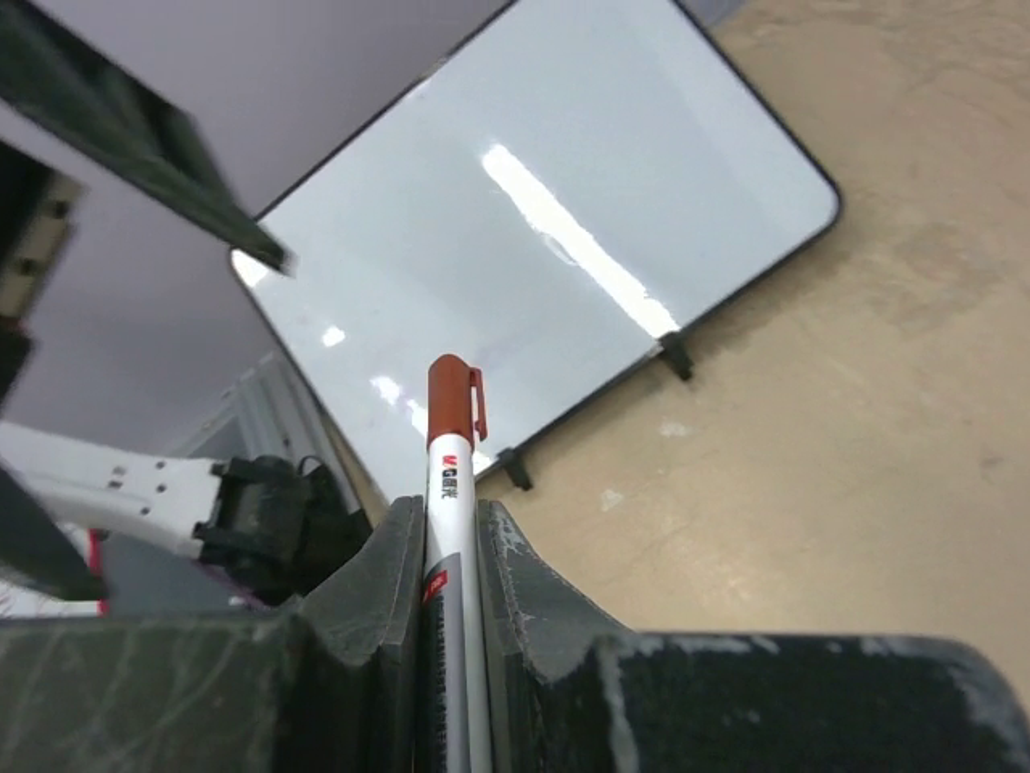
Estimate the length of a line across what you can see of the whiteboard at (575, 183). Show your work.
Physical size ≈ 40.8 cm
Edges: (307, 378), (733, 69)
Apparent size = √((733 − 307)² + (378 − 69)²) = 526 px
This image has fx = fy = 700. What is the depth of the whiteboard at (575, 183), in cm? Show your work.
Distance = focal length × physical size / apparent size = 700 × 40.8 / 526 = 54.3 cm
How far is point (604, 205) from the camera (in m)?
0.532
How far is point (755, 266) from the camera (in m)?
0.506
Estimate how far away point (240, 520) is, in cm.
49.9
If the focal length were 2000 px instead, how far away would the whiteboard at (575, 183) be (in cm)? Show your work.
Distance = focal length × physical size / apparent size = 2000 × 40.8 / 526 = 155.1 cm
